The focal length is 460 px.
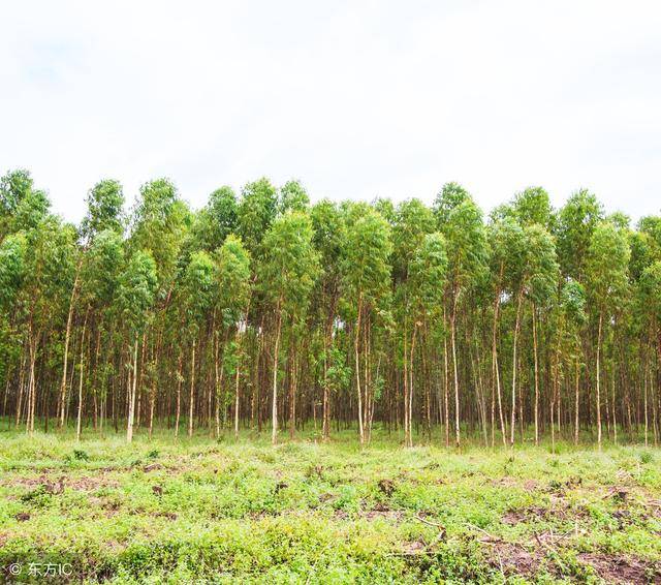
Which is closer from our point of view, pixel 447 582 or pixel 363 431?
pixel 447 582

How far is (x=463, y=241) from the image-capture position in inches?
901

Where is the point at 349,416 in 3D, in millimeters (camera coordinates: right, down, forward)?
(1863, 12034, 44750)

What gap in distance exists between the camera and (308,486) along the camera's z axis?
12.1m

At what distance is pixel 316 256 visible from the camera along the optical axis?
2373 centimetres

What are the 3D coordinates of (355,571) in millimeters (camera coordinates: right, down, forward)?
(368, 4053, 6684)

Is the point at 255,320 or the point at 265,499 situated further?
the point at 255,320

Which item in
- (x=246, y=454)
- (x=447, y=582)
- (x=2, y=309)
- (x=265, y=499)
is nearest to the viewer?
(x=447, y=582)

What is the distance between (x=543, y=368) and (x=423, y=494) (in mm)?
24614

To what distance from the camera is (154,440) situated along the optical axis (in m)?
23.6

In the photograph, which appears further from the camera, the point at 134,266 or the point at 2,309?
the point at 2,309

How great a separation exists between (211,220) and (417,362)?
20112 mm

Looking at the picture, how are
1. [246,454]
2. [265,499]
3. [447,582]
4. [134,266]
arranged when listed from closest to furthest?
1. [447,582]
2. [265,499]
3. [246,454]
4. [134,266]

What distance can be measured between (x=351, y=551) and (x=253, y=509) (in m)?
3.64

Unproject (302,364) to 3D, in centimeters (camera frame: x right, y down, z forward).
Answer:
(-208, 525, 3359)

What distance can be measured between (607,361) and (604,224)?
13805 mm

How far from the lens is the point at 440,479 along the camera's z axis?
1309 centimetres

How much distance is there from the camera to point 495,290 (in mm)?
24734

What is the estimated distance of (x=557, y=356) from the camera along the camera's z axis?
1018 inches

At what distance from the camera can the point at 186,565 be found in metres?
7.04

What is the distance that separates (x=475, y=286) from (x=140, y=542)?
21.9 m

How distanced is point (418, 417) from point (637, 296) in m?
17.9

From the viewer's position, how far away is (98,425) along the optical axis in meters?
33.5
